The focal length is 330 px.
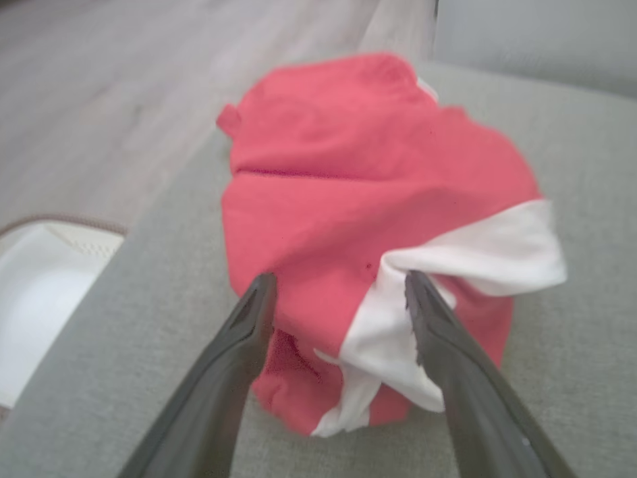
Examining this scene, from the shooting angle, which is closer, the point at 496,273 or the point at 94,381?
the point at 496,273

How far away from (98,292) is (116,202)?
64.2cm

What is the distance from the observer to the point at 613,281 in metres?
0.157

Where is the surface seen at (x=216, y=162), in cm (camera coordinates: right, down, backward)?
(-7.1, -5.4, -23.9)

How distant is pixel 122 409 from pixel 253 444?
6.2cm

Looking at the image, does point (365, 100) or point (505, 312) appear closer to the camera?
point (505, 312)

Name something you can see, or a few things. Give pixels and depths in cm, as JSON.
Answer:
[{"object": "garment", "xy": [366, 219], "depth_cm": 11.3}]

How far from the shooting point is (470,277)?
0.110 meters

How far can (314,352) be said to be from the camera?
0.390ft

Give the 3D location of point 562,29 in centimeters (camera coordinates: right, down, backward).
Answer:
(35.6, -30.8, -45.7)

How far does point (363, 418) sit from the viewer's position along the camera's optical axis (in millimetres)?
110

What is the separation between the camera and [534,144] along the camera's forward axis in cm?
23.1

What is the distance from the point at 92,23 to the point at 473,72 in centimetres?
158.1

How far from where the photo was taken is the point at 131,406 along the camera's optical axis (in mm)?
142

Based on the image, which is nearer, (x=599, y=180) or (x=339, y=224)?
(x=339, y=224)

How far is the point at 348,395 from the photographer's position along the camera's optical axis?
0.363 ft

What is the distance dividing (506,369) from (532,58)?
0.492 metres

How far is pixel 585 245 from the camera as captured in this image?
0.562ft
